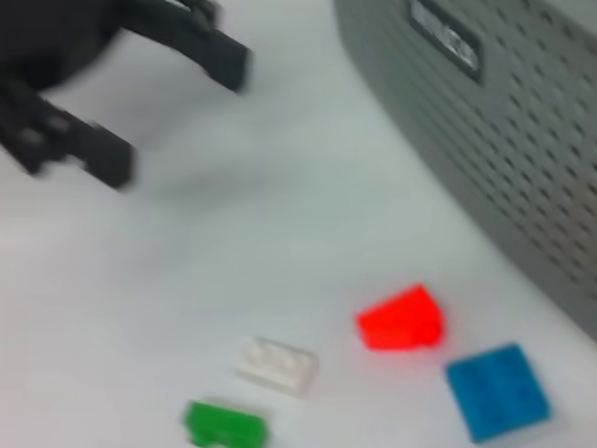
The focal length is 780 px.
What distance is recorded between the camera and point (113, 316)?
361 millimetres

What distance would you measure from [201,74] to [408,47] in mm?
171

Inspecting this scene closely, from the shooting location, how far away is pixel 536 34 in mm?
226

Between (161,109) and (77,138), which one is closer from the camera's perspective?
(77,138)

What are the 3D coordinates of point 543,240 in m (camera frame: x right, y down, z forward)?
(0.091, 0.006, 0.288)

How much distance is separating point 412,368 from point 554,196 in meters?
0.094

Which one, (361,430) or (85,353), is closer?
(361,430)

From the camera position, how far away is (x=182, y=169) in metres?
0.413

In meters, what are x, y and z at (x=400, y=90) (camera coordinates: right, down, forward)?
(0.046, -0.061, 0.354)

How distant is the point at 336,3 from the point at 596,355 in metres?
0.209

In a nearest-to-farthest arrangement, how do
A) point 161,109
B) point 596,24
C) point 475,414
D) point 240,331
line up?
point 596,24 → point 475,414 → point 240,331 → point 161,109

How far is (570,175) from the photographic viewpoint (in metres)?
0.249

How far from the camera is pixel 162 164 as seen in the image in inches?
16.46

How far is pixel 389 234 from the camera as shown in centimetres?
36.0

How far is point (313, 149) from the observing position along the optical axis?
1.322 feet

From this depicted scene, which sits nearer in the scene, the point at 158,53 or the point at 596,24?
the point at 596,24

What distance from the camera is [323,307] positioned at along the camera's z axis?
342 mm

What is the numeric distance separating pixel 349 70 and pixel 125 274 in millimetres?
166

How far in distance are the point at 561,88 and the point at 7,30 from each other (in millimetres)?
189

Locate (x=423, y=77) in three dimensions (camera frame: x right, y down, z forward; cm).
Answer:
(5.1, -6.0, 31.8)

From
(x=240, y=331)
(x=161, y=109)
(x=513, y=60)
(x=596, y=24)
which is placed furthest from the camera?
(x=161, y=109)

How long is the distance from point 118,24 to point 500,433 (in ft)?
0.704

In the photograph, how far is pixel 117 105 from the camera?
455mm
